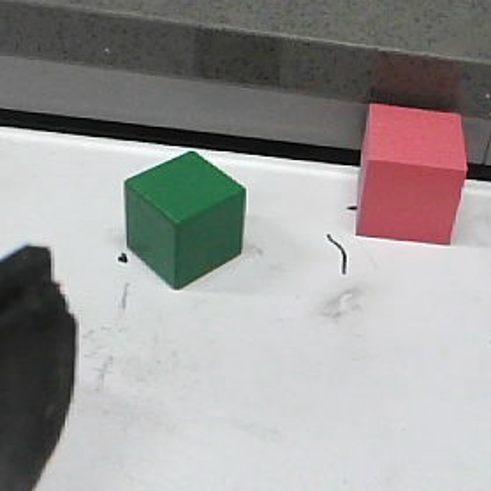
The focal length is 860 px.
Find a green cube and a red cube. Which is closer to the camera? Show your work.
Green cube: at (183, 208), depth: about 46.2 cm
Red cube: at (414, 153), depth: about 51.0 cm
Compare the depths: 46.2 < 51.0
Closer to the camera: green cube
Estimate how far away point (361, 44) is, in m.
0.542
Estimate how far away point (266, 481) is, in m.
0.391
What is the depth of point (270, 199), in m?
0.553
